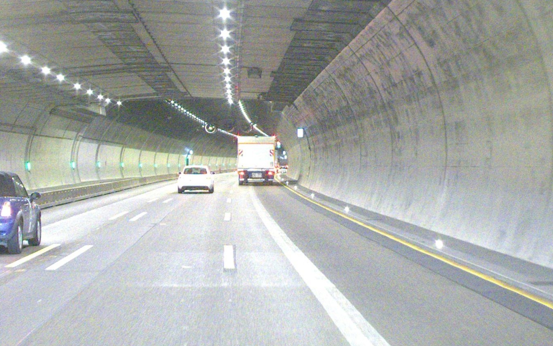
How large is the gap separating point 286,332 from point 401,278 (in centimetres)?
602

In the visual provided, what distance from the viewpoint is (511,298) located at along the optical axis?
15.8m

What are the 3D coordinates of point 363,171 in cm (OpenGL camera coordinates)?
(331, 6, -5335)

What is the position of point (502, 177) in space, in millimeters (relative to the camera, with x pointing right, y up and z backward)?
(4052, -79, -25172)

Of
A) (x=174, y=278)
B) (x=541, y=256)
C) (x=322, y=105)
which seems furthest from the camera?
(x=322, y=105)

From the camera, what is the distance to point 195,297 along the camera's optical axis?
15.7 m

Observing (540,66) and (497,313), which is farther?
(540,66)

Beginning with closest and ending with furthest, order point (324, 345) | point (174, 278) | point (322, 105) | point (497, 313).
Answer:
point (324, 345) → point (497, 313) → point (174, 278) → point (322, 105)

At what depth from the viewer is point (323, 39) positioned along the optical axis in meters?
40.0

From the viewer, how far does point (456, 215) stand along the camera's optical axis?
29074 mm

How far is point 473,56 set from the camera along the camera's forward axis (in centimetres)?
2626

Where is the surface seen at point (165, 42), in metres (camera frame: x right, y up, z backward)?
(-3.56, 4.13, -44.82)

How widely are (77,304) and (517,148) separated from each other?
36.2 feet

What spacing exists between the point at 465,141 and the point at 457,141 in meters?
0.90

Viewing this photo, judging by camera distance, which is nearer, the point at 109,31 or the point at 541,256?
the point at 541,256

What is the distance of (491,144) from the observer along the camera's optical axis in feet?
86.3

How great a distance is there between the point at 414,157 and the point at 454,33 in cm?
1140

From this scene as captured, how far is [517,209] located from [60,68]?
98.2 feet

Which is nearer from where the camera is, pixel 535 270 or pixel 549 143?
pixel 535 270

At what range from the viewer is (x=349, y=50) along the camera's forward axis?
42.6m

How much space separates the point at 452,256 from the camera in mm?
22908

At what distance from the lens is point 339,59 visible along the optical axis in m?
47.2

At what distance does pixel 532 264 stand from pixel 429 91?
13740 millimetres
